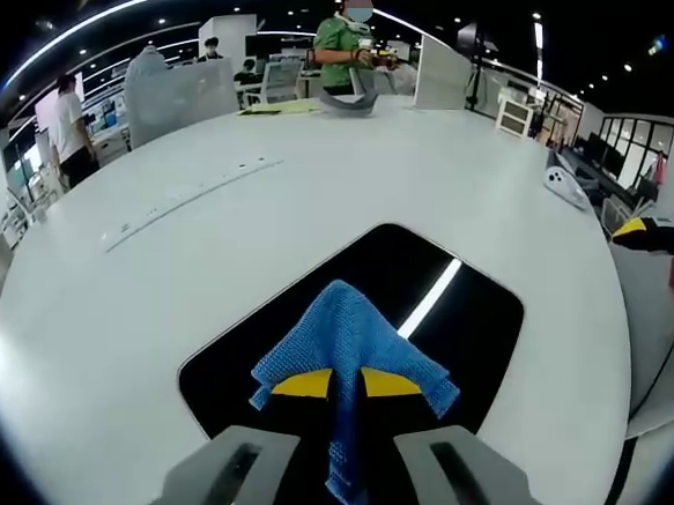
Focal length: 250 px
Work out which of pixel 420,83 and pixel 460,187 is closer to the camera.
pixel 460,187
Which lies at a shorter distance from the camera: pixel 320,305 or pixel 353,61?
pixel 320,305
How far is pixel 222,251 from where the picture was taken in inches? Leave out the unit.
8.0
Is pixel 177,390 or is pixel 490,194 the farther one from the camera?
pixel 490,194
